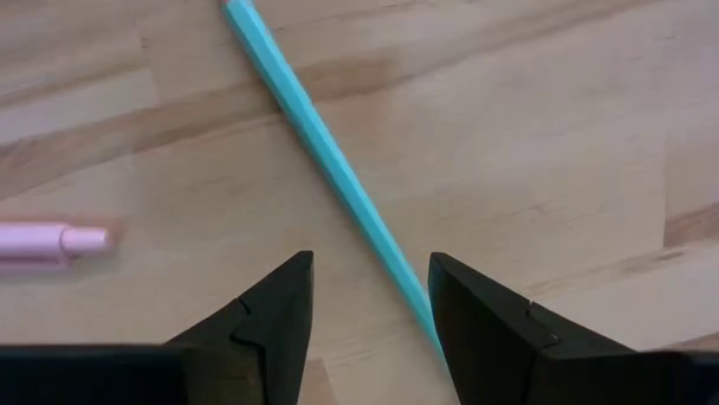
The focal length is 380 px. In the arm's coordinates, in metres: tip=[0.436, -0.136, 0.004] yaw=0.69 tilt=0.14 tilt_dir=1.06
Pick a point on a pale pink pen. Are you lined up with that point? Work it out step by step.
Pale pink pen: pixel (21, 239)
Going straight down, the gripper lands at: (370, 254)
Gap right in the picture ≈ -0.098 m
Gap up in the picture ≈ 0.011 m
Picture right, in the arm's axes = (cos(yaw), sin(yaw)) = (cos(0.69), sin(0.69)) = (0.771, 0.637)
Picture up, in the arm's axes = (-sin(yaw), cos(yaw)) = (-0.637, 0.771)
Move = gap right * picture right + gap up * picture up = -0.098 * (0.771, 0.637) + 0.011 * (-0.637, 0.771) = (-0.083, -0.054) m
New position = tip + move = (0.436, -0.136) + (-0.083, -0.054) = (0.353, -0.190) m
Distance to move = sqrt((-0.083)^2 + (-0.054)^2) = 0.099 m
Lined up (within 0.02 m)? 0.099 >= 0.02, so no
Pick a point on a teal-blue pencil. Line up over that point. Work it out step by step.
Teal-blue pencil: pixel (316, 129)
Going straight down, the gripper lands at: (370, 254)
Gap right in the picture ≈ -0.016 m
Gap up in the picture ≈ 0.039 m
Picture right, in the arm's axes = (cos(yaw), sin(yaw)) = (cos(0.69), sin(0.69)) = (0.771, 0.637)
Picture up, in the arm's axes = (-sin(yaw), cos(yaw)) = (-0.637, 0.771)
Move = gap right * picture right + gap up * picture up = -0.016 * (0.771, 0.637) + 0.039 * (-0.637, 0.771) = (-0.037, 0.020) m
New position = tip + move = (0.436, -0.136) + (-0.037, 0.020) = (0.399, -0.116) m
Distance to move = sqrt((-0.037)^2 + 0.020^2) = 0.042 m
Lined up before the move (within 0.02 m)? 0.042 >= 0.02, so no
